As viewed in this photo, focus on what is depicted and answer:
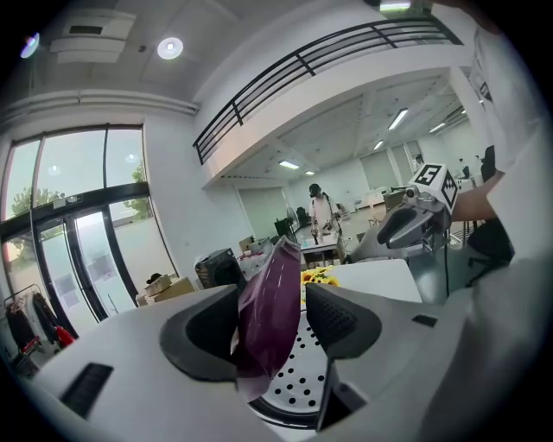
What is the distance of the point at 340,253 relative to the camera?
190.5 centimetres

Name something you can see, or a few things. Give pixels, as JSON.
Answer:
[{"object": "lid", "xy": [279, 268]}]

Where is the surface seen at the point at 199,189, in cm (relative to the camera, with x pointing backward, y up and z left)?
(-295.0, 80.1, 183.1)

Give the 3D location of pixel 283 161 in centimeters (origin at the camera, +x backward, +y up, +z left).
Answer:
(-316.4, 153.5, -28.0)

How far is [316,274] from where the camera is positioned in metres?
0.53

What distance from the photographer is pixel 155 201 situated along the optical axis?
6.888ft

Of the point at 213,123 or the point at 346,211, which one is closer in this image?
the point at 213,123

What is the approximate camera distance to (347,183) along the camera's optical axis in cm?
567.8

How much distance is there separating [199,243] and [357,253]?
9.587 feet

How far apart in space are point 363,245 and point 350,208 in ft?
19.21

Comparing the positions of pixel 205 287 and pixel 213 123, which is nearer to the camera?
pixel 205 287

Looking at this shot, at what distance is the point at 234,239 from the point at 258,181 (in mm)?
2616

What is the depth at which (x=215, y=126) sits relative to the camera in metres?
2.53

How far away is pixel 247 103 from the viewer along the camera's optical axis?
2.02m

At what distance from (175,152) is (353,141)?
5.41 meters

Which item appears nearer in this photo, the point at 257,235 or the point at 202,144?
the point at 202,144

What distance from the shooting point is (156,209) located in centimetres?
209.0

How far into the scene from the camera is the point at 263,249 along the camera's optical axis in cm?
356.6
